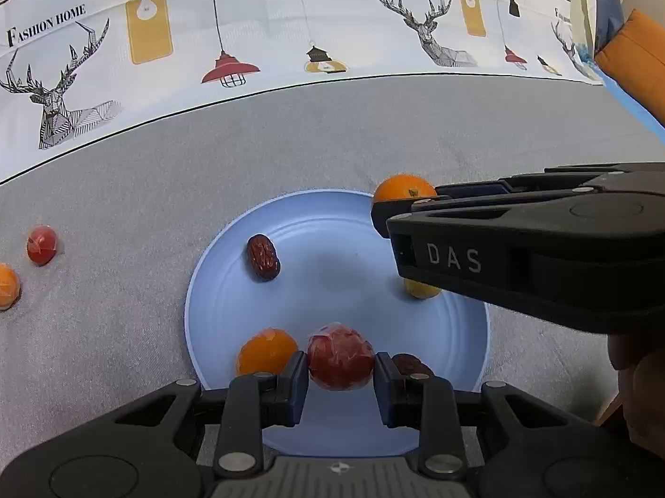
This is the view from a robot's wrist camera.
Is a gripper opening of 0.05 metres too small to fit around the dark red date? Reply YES or NO.
Answer: NO
In terms of distance from the camera, is the light blue plate at <221, 262> closer or farther than the red wrapped fruit at <340, 355>?
Answer: farther
Right or left? Which way must the light blue plate at <221, 262> be moved for it to appear horizontally centred in the photo?
Answer: right
Okay, so there's the red wrapped fruit at <340, 355>. Is the dark red date closer to the camera than that, or farther?
Answer: farther
In the wrist camera image, does the light blue plate at <221, 262> need to be moved right or left to be at the red wrapped fruit at <340, 355>?
Answer: right
Please state whether the dark red date is down or up from the red wrapped fruit at <340, 355> in the image frame.
Answer: up
To put the orange fruit at <266, 352> at the dark red date, which way in the frame must it move? Answer with up or down.
Answer: up
